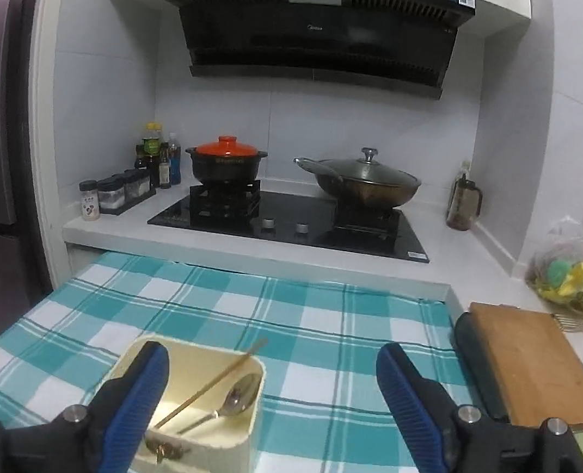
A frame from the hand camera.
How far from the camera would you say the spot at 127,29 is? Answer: Close to 887 mm.
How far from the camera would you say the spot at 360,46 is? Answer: Close to 907 mm.
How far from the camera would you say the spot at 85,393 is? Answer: Close to 378 mm.
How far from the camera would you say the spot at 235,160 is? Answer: Close to 915 mm.
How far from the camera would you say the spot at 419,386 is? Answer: Close to 90 mm.
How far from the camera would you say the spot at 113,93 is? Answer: Close to 920 mm.
